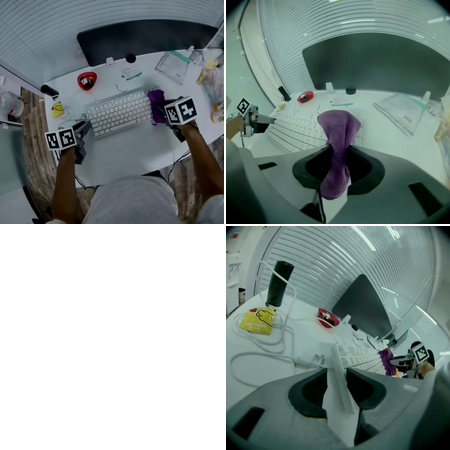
* **distance camera to pixel (310, 369):** 107 millimeters
* **pixel (307, 328) camera distance:** 170 millimeters
* **depth reading for pixel (312, 318):** 219 millimeters
* **nearest pick (pixel (382, 347), pixel (339, 338)):** Pixel (339, 338)
* **point-to-point distance pixel (299, 289)–pixel (382, 347):** 889 millimeters
* **more distant of pixel (303, 329) / pixel (299, 289):** Pixel (299, 289)
* **point-to-point distance pixel (303, 329)–pixel (307, 328):** 13 millimeters
* **range pixel (339, 338) to pixel (312, 318):** 121 millimeters
